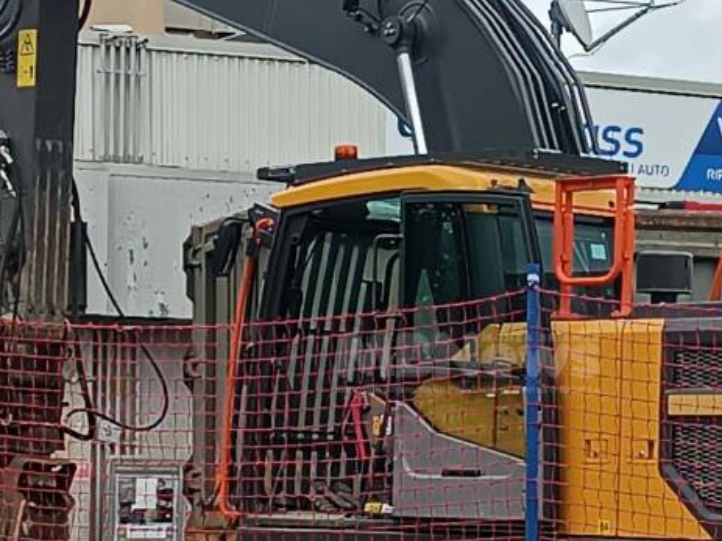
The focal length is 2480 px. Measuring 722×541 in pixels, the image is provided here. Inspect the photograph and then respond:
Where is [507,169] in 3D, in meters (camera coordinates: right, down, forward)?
(0.73, -0.50, 12.35)

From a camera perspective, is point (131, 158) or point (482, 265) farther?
point (131, 158)

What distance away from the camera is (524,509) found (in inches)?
441

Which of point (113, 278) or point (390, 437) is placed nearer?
point (390, 437)

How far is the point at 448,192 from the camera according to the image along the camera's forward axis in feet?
39.9

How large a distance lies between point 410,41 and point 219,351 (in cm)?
203

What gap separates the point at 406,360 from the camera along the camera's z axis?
12.3 meters

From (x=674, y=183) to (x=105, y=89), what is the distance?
315 inches

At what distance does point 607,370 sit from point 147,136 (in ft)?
54.8

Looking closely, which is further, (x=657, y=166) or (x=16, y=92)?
(x=657, y=166)

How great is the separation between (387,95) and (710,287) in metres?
3.68

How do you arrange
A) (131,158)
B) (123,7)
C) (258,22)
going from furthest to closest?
(123,7) > (131,158) > (258,22)

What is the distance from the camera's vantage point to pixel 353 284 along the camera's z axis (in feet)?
42.2

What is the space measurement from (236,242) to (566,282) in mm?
2680

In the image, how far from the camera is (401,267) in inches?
489

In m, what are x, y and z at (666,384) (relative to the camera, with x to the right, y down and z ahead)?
(1.40, 0.52, 11.36)

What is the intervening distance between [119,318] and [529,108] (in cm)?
1122

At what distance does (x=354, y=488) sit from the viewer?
1259cm

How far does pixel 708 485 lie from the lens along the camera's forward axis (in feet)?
36.8

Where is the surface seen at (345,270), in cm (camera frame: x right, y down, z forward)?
(-8, 0, 1289)

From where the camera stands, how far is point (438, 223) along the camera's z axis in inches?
480

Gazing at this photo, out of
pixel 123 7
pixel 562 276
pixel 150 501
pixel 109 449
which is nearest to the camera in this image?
pixel 562 276

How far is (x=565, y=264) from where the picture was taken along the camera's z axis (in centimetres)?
1175
